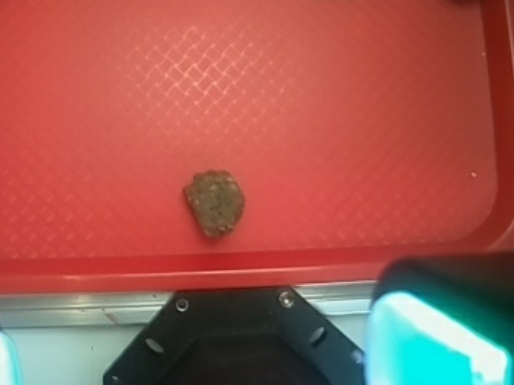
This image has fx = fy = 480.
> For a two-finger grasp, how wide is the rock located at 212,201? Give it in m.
That'd be about 0.032 meters.
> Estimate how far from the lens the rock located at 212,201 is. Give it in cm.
26.7 centimeters, roughly.
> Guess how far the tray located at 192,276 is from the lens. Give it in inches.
That's 10.8 inches.
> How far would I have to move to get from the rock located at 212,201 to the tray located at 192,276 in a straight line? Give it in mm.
Straight line: 46 millimeters.
